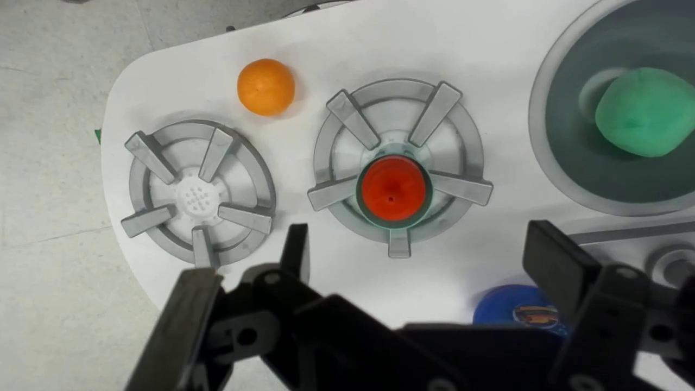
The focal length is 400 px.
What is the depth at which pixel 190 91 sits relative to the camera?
32.8cm

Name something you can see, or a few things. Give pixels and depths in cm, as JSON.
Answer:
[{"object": "sink", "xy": [543, 157], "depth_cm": 29.6}, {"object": "green ball", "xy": [646, 111], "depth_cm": 28.2}, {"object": "orange ball", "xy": [265, 87], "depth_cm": 28.3}]

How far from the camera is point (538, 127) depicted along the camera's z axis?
0.290m

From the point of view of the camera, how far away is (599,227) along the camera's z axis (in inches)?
12.07

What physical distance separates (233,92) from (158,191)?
0.116 m

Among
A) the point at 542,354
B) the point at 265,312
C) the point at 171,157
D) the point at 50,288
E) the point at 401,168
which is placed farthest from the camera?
the point at 50,288

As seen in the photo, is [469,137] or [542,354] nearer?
[542,354]

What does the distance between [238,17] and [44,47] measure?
0.428 metres

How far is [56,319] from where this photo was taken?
1042mm

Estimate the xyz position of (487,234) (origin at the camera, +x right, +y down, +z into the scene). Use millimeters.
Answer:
(113, 31, 323)

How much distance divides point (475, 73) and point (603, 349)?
0.246 metres

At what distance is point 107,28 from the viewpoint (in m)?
0.789

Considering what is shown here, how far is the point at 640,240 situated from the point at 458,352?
0.921ft

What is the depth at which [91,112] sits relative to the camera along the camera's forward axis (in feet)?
2.785

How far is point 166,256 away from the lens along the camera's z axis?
37.7 cm

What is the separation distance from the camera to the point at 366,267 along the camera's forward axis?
0.349m

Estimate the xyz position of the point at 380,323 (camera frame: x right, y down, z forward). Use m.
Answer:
(0.007, 0.028, 0.089)

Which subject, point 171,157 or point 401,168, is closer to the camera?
point 401,168
